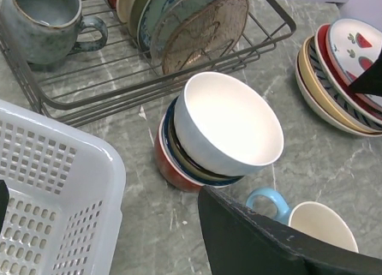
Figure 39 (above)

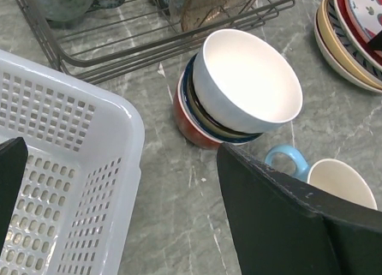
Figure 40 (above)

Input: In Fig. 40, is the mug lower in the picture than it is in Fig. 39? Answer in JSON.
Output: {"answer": "no"}
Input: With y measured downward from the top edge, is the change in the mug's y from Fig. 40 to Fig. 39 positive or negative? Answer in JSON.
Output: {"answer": "positive"}
